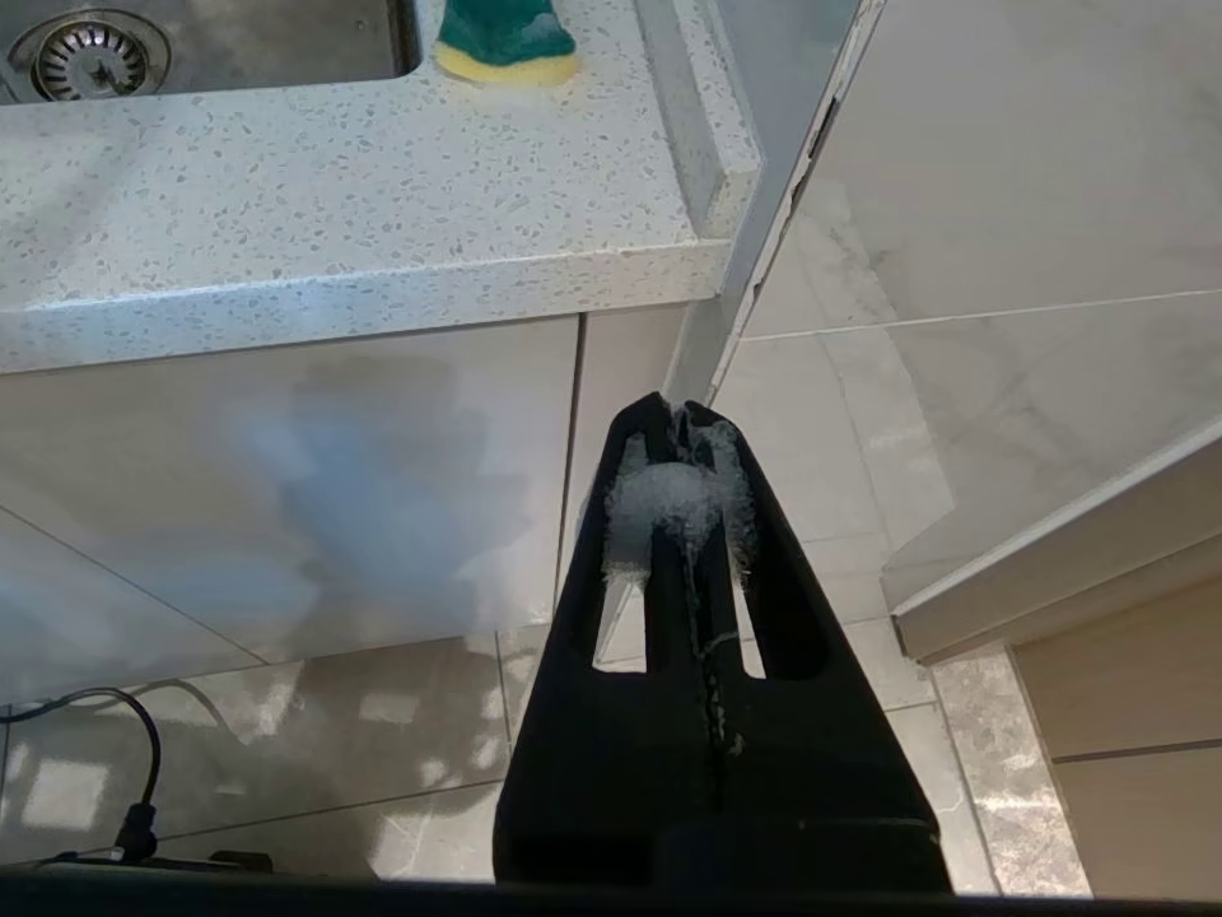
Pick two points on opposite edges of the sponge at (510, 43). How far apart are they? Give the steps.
Physical span ≈ 5.4 cm
Opposite edges: (434, 43), (574, 43)
Span in the image = 574 - 434 = 140 px
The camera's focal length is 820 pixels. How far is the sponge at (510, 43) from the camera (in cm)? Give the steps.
Depth = focal length × physical span / span in the image = 820 × 5.4 / 140 = 31.6 cm
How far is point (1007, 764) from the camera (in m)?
0.982
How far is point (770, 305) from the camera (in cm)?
31.9
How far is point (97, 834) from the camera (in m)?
0.892
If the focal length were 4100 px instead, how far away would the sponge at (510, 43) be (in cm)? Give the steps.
Depth = focal length × physical span / span in the image = 4100 × 5.4 / 140 = 158.1 cm
